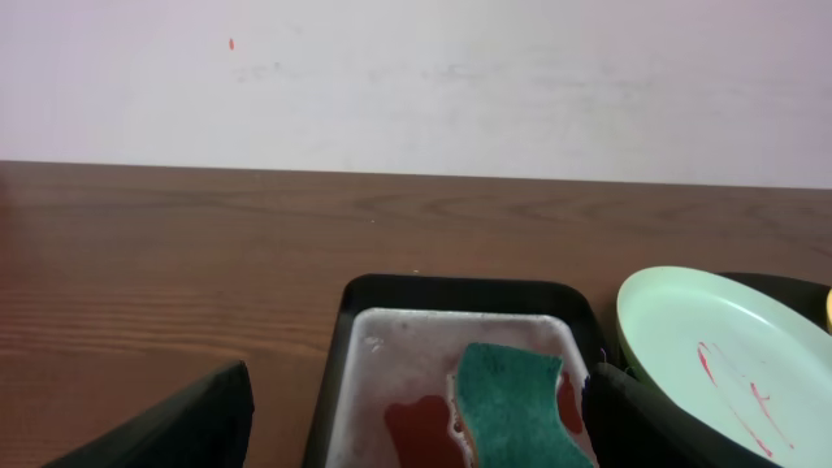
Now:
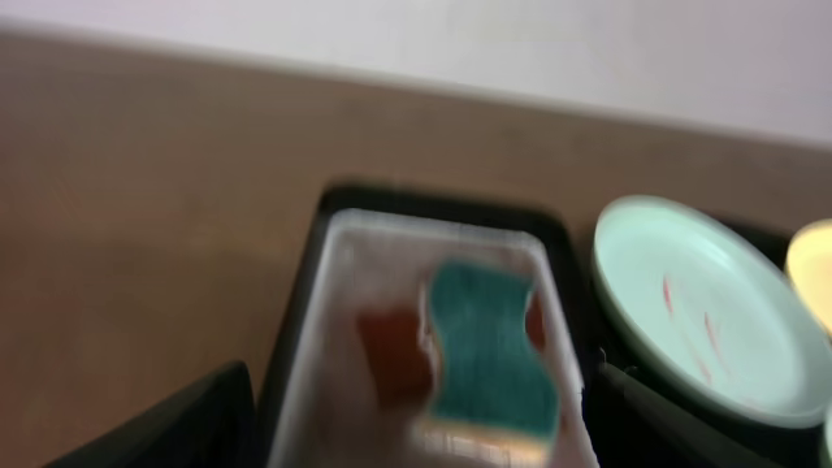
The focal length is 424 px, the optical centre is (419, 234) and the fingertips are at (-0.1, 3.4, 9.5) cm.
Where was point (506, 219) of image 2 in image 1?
[526, 298]
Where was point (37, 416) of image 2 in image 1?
out of view
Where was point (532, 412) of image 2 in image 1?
out of view
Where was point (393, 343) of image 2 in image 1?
[424, 438]
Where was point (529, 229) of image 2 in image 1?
[551, 308]
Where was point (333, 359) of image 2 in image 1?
[364, 458]
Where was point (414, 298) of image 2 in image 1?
[441, 388]
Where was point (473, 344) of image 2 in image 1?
[505, 432]
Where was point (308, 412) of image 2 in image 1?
out of view
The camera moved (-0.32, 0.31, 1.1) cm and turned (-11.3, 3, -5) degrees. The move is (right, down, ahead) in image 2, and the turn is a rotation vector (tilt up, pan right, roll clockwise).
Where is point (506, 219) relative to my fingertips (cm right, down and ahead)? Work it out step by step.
Match in image 1: (526, 298)
Lens distortion: small
With the camera's turn undone = (526, 298) rotated by (11.3, -3, 5) degrees = (499, 222)
Disparity in x = 499 - 506 = -7 px, too small to triangulate
Depth ≈ 34.3 cm
Right of the camera = (x - centre x) × depth / focal length = (506 - 419) × 34.3 / 424 = 7.0 cm
Down from the camera = (y - centre y) × depth / focal length = (219 - 234) × 34.3 / 424 = -1.2 cm
From the fingertips = (right, down, depth) - fingertips = (7.0, -1.2, 34.3) - (-0.1, 3.4, 9.5) = (7.1, -4.6, 24.8) cm
Between the fingers? no
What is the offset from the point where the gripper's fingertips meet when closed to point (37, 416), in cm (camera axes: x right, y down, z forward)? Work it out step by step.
Match in image 1: out of view, so can't triangulate
Depth ≈ 20.8 cm
Right of the camera ≈ -19.0 cm
Down from the camera ≈ 9.0 cm
From the fingertips = (right, down, depth) - fingertips = (-19.0, 9.0, 20.8) - (-0.1, 3.4, 9.5) = (-18.9, 5.6, 11.3) cm
Between the fingers? no
